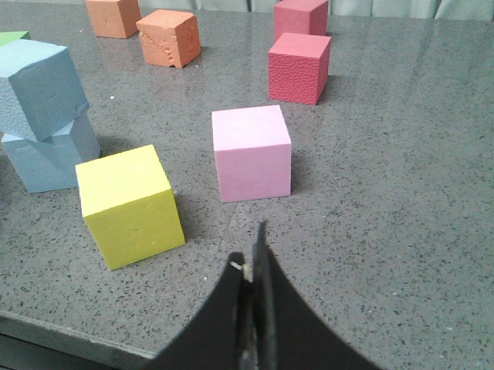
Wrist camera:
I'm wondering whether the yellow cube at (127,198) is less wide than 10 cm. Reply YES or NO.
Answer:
YES
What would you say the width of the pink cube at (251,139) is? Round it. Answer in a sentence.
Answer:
It's about 6 cm across.
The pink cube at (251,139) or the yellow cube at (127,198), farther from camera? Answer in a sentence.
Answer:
It would be the pink cube.
